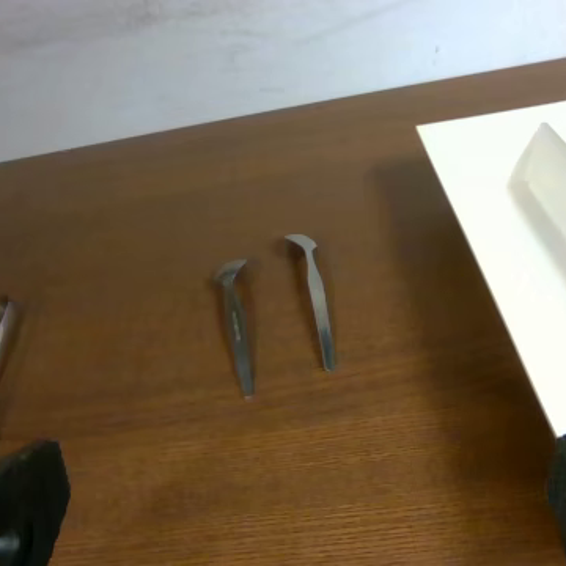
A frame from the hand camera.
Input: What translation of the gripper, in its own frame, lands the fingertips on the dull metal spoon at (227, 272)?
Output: Left: 6.2 centimeters / down: 8.5 centimeters / forward: 27.0 centimeters
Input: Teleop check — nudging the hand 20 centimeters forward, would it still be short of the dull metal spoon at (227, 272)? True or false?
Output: True
